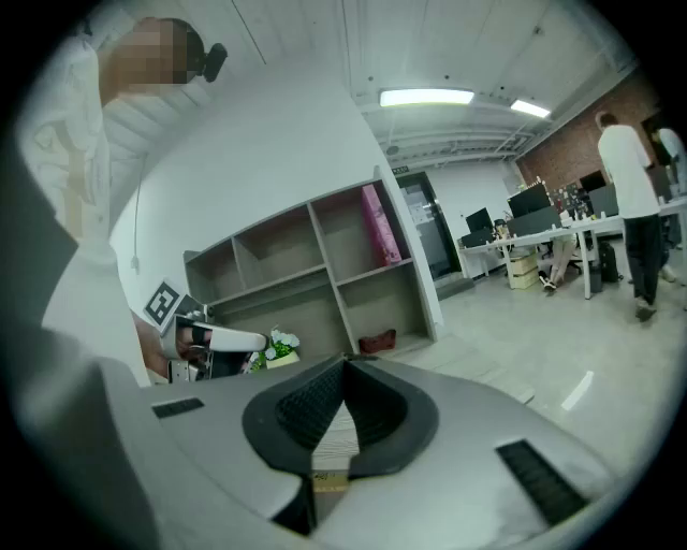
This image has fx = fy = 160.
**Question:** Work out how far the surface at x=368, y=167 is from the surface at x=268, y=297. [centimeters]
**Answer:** 68.9 cm.

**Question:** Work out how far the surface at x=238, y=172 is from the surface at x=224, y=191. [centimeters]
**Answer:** 12.2 cm.

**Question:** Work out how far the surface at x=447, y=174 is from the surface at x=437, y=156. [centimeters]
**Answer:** 51.8 cm.

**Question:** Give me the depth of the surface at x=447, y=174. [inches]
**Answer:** 124.1 in.

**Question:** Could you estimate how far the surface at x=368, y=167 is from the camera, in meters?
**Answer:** 0.614 m.

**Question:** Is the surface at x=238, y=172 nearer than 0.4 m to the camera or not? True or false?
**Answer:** False.

